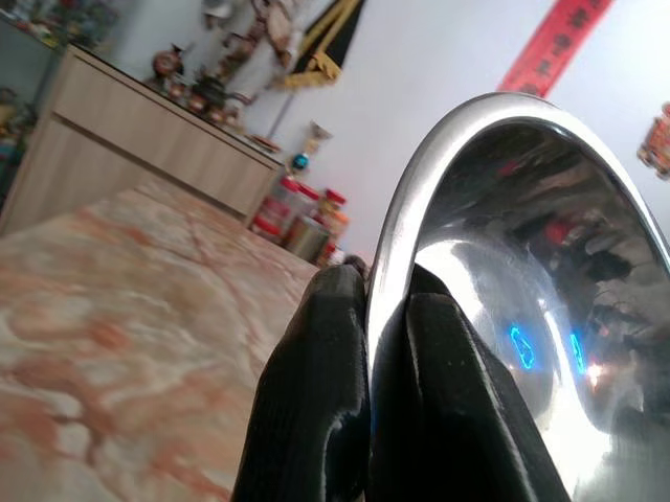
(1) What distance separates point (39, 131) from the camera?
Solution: 1.077 metres.
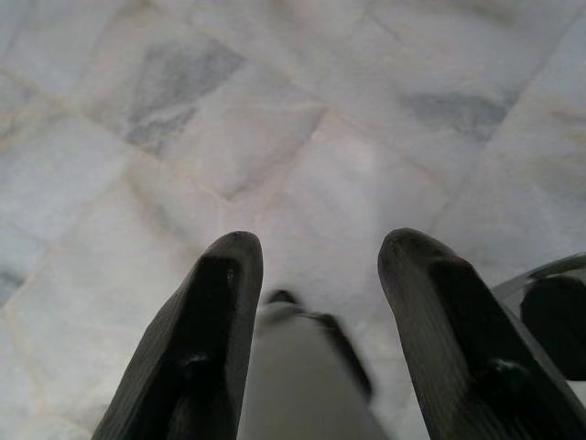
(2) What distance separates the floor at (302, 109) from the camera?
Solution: 0.689 metres.
